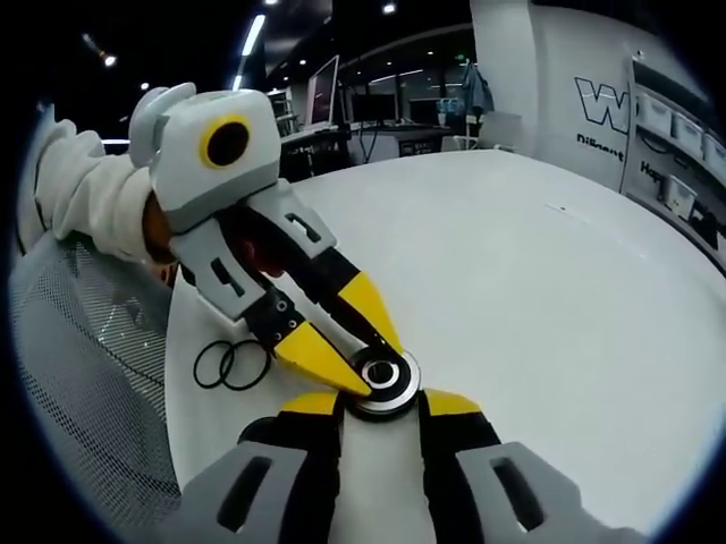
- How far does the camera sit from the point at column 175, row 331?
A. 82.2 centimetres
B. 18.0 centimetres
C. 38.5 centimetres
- B
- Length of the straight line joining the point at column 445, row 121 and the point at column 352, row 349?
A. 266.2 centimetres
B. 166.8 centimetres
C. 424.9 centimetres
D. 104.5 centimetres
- A
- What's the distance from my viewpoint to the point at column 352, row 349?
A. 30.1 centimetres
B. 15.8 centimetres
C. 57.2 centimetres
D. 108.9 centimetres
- B
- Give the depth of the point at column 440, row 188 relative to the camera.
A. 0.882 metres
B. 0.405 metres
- B
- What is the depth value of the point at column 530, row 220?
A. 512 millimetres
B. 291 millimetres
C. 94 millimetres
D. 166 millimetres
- B
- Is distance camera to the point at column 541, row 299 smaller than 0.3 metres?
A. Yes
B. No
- A
